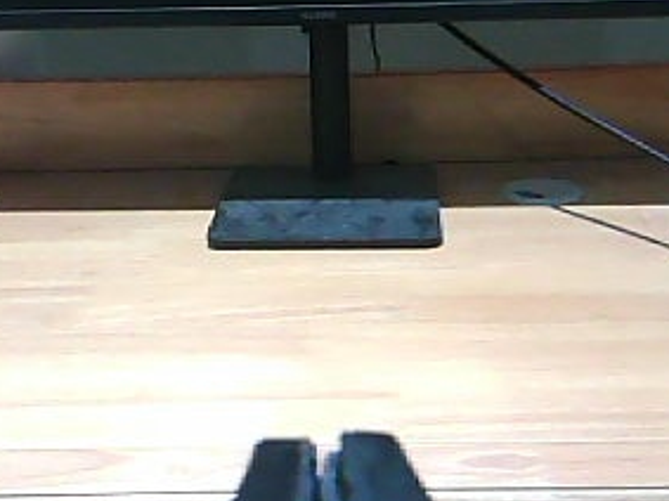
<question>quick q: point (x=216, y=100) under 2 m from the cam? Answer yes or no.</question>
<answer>Yes</answer>
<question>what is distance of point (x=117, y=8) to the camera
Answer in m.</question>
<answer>Its depth is about 0.844 m.</answer>
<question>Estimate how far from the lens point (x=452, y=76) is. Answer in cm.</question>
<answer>Close to 101.0 cm.</answer>
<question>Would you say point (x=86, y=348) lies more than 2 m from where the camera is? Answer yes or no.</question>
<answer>No</answer>
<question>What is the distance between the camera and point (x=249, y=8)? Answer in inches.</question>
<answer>Roughly 33.2 in from the viewpoint.</answer>
